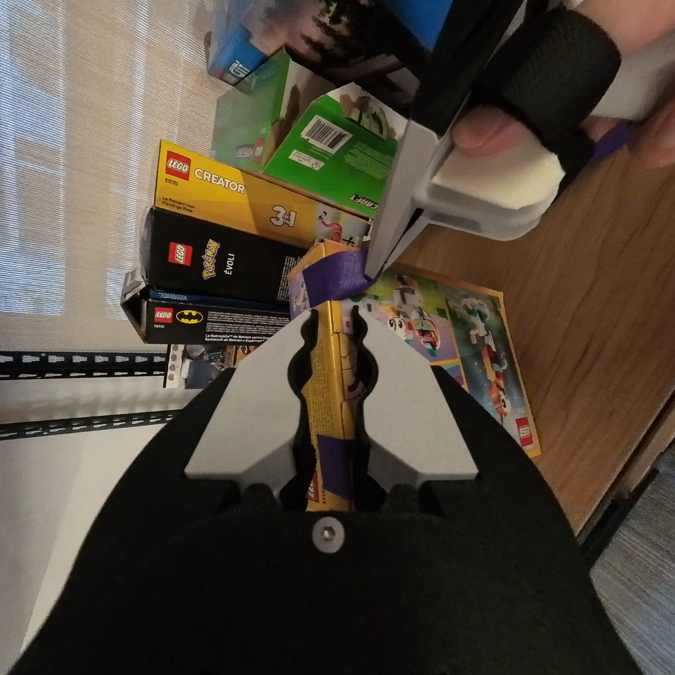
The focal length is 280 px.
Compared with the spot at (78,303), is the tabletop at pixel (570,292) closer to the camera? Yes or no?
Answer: Yes
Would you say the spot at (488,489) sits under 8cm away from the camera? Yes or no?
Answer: Yes
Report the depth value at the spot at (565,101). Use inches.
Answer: 3.2in
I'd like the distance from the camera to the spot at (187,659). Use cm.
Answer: 3.8cm
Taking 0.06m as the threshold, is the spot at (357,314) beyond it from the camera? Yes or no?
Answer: Yes
